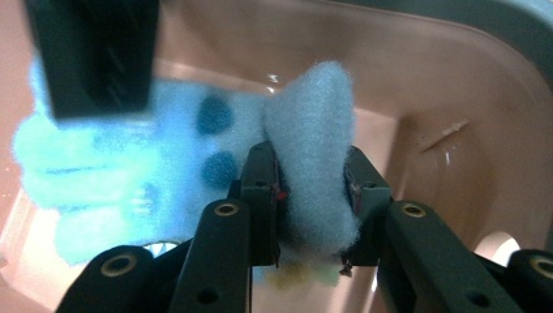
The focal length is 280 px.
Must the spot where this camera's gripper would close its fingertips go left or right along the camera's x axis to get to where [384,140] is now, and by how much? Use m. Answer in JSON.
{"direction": "right", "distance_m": 0.047}

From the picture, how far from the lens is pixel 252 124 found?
105 mm

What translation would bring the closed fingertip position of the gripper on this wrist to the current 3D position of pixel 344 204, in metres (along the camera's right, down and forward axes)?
(0.010, 0.006, -0.034)

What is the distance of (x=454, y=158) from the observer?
134 mm

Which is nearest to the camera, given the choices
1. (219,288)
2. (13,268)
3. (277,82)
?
(219,288)

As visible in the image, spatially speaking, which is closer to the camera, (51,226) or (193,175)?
(193,175)

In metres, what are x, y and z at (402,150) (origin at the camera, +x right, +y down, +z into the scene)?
(0.065, -0.003, 0.145)

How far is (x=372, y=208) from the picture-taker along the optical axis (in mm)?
74

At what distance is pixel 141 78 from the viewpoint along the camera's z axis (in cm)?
7.5

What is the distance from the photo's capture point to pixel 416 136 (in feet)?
0.47

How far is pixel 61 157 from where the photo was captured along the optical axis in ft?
0.34

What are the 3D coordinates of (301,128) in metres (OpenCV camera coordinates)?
(0.008, -0.009, 0.088)

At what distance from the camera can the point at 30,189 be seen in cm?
10.0

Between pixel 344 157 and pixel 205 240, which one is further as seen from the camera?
pixel 344 157

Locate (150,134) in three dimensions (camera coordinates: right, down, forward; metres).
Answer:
(-0.048, -0.008, 0.108)

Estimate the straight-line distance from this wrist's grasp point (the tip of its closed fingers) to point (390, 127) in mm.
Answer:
65

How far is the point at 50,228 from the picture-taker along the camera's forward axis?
188 mm

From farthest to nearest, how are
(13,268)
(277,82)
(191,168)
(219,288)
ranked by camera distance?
1. (13,268)
2. (277,82)
3. (191,168)
4. (219,288)

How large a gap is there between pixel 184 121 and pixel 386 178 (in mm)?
102

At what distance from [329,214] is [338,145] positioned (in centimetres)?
2.3

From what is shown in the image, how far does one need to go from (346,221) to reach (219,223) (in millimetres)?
34

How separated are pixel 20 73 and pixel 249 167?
18.8 centimetres

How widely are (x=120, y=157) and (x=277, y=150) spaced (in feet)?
0.20

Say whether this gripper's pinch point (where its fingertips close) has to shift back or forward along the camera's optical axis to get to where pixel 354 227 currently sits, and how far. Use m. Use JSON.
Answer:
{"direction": "back", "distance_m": 0.038}

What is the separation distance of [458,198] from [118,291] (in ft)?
0.47

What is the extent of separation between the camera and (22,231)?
19.1 cm

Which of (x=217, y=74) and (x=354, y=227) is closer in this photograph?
(x=354, y=227)
